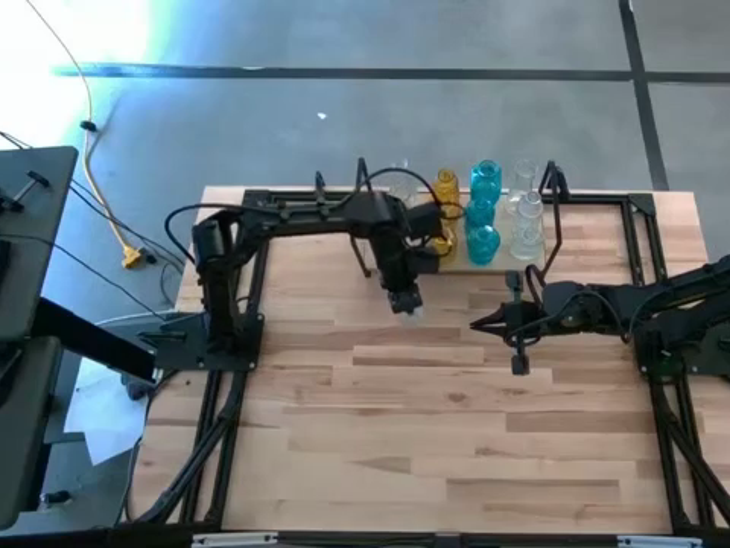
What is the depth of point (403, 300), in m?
0.842
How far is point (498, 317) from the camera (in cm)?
85.1
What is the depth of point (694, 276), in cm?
71.7
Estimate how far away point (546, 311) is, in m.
0.815
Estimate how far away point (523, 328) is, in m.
0.773
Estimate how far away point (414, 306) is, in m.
0.849
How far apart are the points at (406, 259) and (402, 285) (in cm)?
4.9
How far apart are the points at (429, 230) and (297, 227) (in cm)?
23.5
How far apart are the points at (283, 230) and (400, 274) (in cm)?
24.3
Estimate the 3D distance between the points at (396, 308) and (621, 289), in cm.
37.5
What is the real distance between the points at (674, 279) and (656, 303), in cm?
4.5
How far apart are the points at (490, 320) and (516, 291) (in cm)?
6.9
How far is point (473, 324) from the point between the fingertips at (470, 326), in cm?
1.0
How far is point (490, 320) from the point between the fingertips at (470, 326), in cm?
4.3
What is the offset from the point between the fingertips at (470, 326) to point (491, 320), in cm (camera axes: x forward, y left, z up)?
-2.6, -3.6, 1.4
